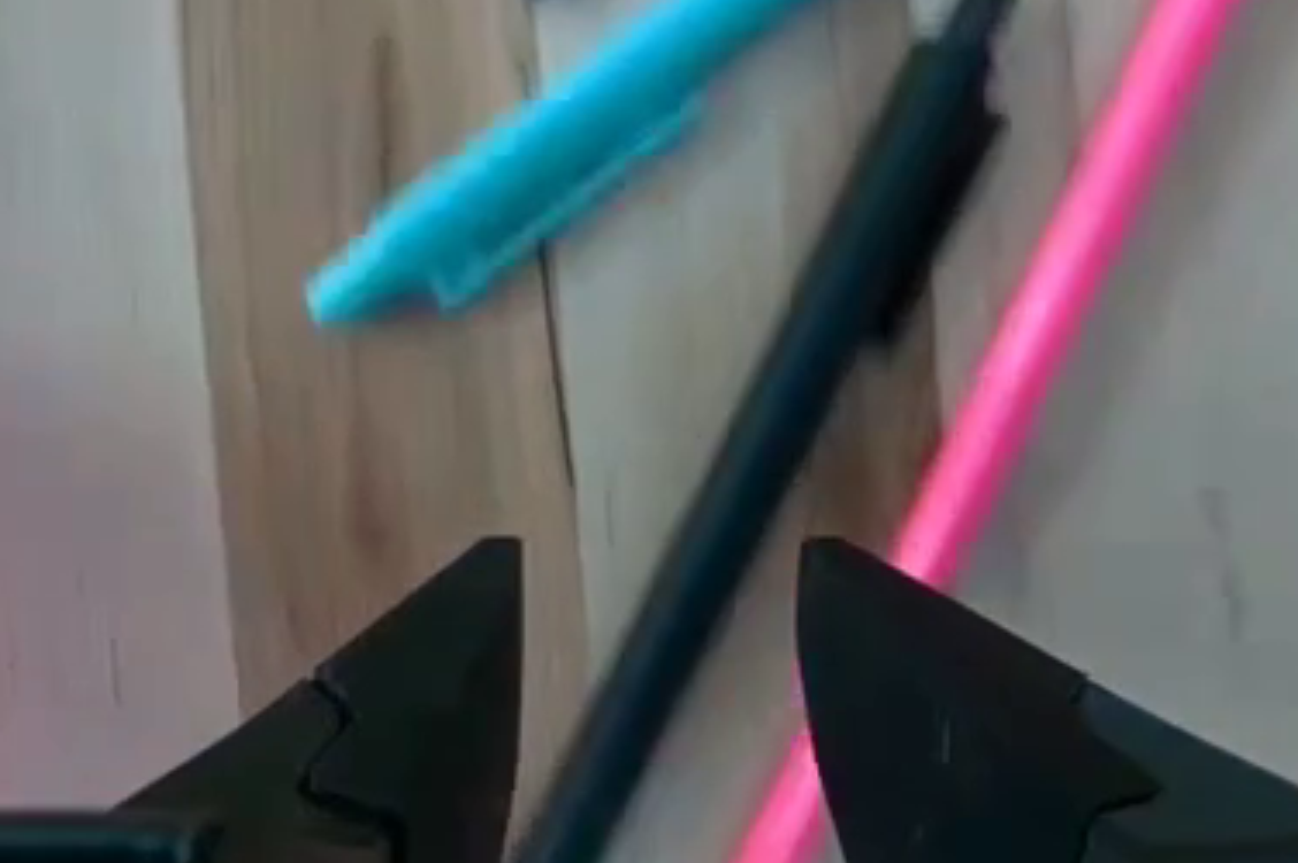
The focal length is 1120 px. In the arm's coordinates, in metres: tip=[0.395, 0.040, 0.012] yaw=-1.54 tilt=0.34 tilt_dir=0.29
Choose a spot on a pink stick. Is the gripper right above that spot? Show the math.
Pink stick: pixel (1054, 322)
Spot straight below the gripper: (681, 559)
Offset right in the image ≈ 0.042 m
Offset up in the image ≈ 0.028 m
Image right, in the arm's axes = (cos(yaw), sin(yaw)) = (cos(-1.54), sin(-1.54)) = (0.031, -1.000)
Image up, in the arm's axes = (-sin(yaw), cos(yaw)) = (1.000, 0.031)
Move = offset right · image right + offset up · image up = 0.042 · (0.031, -1.000) + 0.028 · (1.000, 0.031) = (0.029, -0.041) m
New position = tip + move = (0.395, 0.040) + (0.029, -0.041) = (0.424, -0.001) m
Distance to move = √(0.029² + (-0.041)²) = 0.050 m
Lined up (within 0.02 m)? 0.050 ≥ 0.02, so no
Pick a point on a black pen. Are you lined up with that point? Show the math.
Black pen: pixel (795, 426)
Spot straight below the gripper: (681, 559)
Offset right in the image ≈ 0.013 m
Offset up in the image ≈ 0.017 m
Image right, in the arm's axes = (cos(yaw), sin(yaw)) = (cos(-1.54), sin(-1.54)) = (0.031, -1.000)
Image up, in the arm's axes = (-sin(yaw), cos(yaw)) = (1.000, 0.031)
Move = offset right · image right + offset up · image up = 0.013 · (0.031, -1.000) + 0.017 · (1.000, 0.031) = (0.017, -0.012) m
New position = tip + move = (0.395, 0.040) + (0.017, -0.012) = (0.412, 0.028) m
Distance to move = √(0.017² + (-0.012)²) = 0.021 m
Lined up (within 0.02 m)? 0.021 ≥ 0.02, so no
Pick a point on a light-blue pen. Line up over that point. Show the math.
Light-blue pen: pixel (674, 46)
Spot straight below the gripper: (681, 559)
Offset right in the image ≈ -0.001 m
Offset up in the image ≈ 0.059 m
Image right, in the arm's axes = (cos(yaw), sin(yaw)) = (cos(-1.54), sin(-1.54)) = (0.031, -1.000)
Image up, in the arm's axes = (-sin(yaw), cos(yaw)) = (1.000, 0.031)
Move = offset right · image right + offset up · image up = -0.001 · (0.031, -1.000) + 0.059 · (1.000, 0.031) = (0.059, 0.003) m
New position = tip + move = (0.395, 0.040) + (0.059, 0.003) = (0.454, 0.043) m
Distance to move = √(0.059² + 0.003²) = 0.059 m
Lined up already (within 0.02 m)? 0.059 ≥ 0.02, so no
